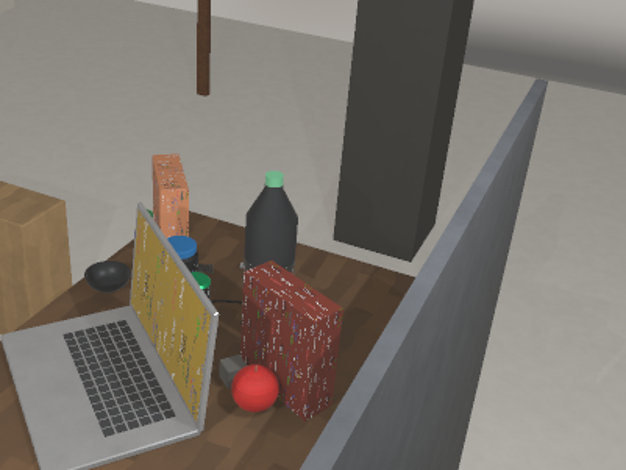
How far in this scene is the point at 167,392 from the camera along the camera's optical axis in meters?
1.264

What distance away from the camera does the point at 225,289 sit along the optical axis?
154.3 centimetres

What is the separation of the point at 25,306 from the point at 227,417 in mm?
1510

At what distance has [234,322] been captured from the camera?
1.455m

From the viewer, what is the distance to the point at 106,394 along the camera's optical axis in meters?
1.248

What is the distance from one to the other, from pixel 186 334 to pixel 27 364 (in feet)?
0.972

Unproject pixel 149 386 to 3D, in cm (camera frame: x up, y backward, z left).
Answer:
(-24.3, -127.3, 26.5)

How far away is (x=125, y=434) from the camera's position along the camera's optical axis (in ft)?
3.867

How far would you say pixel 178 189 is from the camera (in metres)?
1.501

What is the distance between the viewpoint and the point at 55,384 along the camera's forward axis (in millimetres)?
1257

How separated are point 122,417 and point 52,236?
1441mm

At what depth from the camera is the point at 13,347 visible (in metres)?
1.326

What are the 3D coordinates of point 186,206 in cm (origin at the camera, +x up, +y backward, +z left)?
(5.4, -152.5, 24.6)

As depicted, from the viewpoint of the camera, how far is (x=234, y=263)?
1.627 m

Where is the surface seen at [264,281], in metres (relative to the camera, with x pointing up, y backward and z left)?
(-0.073, -1.232, 0.077)

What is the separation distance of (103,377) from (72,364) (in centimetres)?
6.3

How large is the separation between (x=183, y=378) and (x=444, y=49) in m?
1.917
